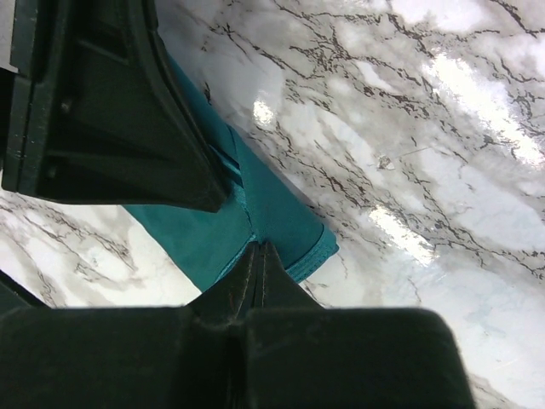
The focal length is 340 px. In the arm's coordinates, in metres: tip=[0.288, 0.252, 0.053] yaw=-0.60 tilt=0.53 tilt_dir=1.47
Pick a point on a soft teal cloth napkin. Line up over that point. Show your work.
Soft teal cloth napkin: at (205, 243)
Spot straight below the gripper: (282, 215)
Error right in the picture ≈ -0.043 m
Error up in the picture ≈ -0.019 m
Picture right, in the arm's axes = (cos(yaw), sin(yaw)) = (cos(-0.60), sin(-0.60)) = (0.825, -0.565)
Picture up, in the arm's axes = (-sin(yaw), cos(yaw)) = (0.565, 0.825)
Move = error right × picture right + error up × picture up = -0.043 × (0.825, -0.565) + (-0.019) × (0.565, 0.825) = (-0.046, 0.009) m
Goal = tip + move = (0.288, 0.252) + (-0.046, 0.009) = (0.242, 0.261) m
Length of the move = √((-0.046)² + 0.009²) = 0.047 m
Lined up already (within 0.02 m)? 0.047 ≥ 0.02, so no
